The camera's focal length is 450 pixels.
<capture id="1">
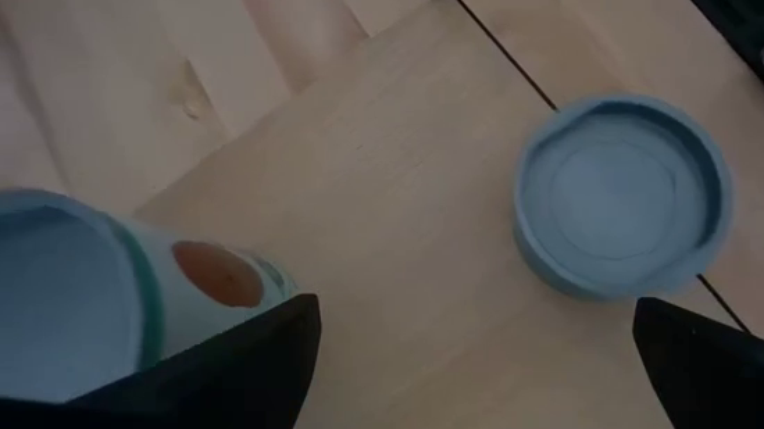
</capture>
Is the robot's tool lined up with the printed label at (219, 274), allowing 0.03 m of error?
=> No
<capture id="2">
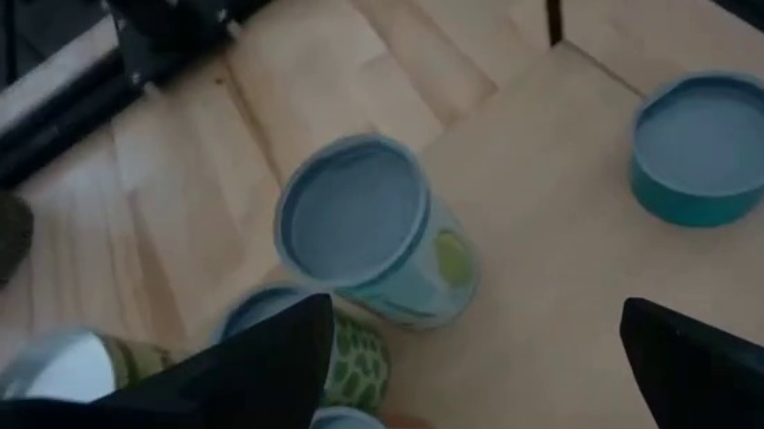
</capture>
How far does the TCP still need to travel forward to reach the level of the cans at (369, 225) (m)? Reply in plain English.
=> In the pointing direction, the distance still to close between the jaws and the cans at (369, 225) is 0.08 m.
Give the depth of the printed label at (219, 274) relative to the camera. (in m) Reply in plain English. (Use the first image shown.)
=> In camera coordinates, the printed label at (219, 274) has a depth of 0.13 m.
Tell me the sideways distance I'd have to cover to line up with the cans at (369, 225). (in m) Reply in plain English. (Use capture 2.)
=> In the left-right direction, the cans at (369, 225) is displaced from the claw by 0.04 m to the left.
